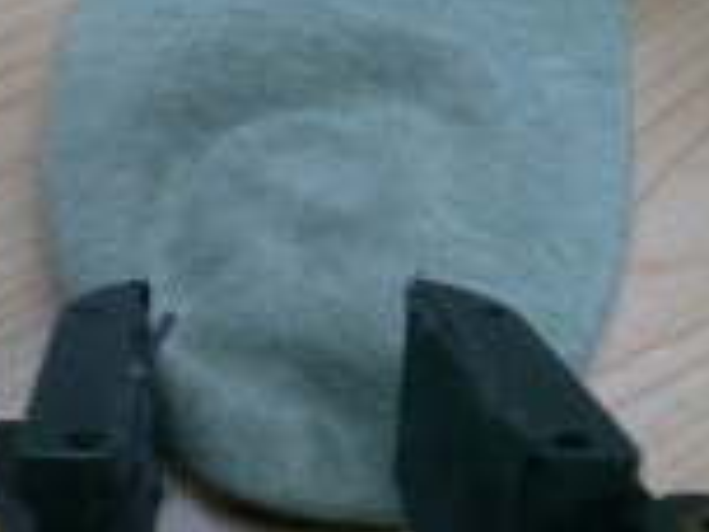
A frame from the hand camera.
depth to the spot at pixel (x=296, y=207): 11.5 cm.
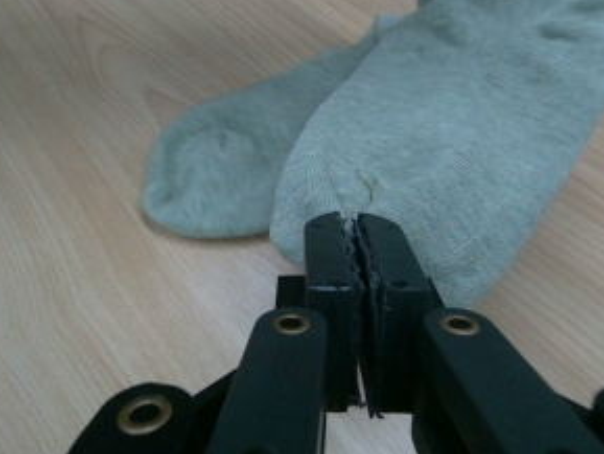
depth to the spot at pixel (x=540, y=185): 12.3 cm.
